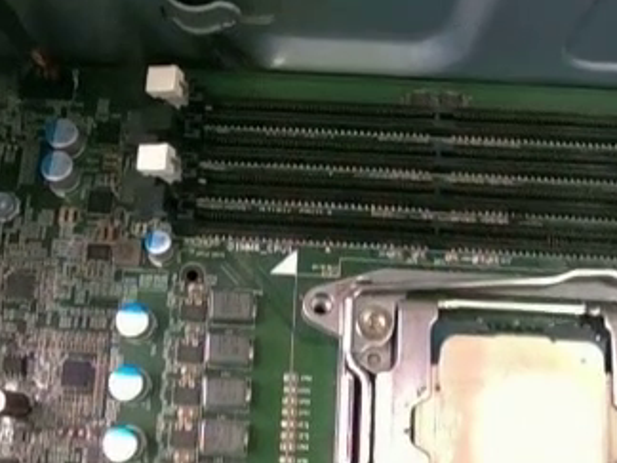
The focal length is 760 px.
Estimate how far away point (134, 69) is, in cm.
20.3
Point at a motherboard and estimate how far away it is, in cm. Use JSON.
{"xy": [101, 317], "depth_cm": 18.8}
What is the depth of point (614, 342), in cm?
17.8
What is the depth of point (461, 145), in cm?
19.3
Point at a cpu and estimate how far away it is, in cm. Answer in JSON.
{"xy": [522, 427], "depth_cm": 17.3}
